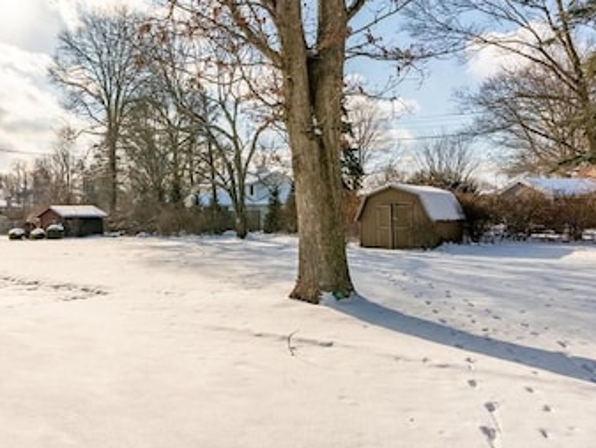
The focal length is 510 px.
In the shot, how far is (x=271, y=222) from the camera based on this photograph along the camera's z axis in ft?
91.6

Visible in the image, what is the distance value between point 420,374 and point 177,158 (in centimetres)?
2530

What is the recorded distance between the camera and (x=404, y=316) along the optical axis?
6.34m

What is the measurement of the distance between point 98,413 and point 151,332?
6.90ft

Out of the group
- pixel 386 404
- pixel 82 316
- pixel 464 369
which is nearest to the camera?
pixel 386 404

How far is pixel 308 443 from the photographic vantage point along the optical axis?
294cm

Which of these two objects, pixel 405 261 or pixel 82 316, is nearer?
pixel 82 316

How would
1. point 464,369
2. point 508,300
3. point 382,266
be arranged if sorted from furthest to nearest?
point 382,266, point 508,300, point 464,369

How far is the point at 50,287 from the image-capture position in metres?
8.23

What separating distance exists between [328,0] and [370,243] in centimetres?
1259

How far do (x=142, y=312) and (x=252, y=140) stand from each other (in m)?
18.9

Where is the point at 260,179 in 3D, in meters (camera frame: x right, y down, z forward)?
(-2.14, -2.44, 27.80)

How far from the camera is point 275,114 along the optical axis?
6.74 m

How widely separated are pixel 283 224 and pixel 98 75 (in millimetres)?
13742

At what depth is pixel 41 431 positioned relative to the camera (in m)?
2.80

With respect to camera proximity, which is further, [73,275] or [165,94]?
[165,94]

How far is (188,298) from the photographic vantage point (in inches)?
284

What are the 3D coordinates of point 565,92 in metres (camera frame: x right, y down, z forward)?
(7.68, -3.95, 16.64)

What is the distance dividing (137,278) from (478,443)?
752 centimetres

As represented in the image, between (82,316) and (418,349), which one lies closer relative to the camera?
(418,349)

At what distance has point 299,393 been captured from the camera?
3.67m

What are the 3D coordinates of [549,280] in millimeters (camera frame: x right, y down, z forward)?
(4177, 917, 9886)

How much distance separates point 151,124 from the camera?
87.2 ft
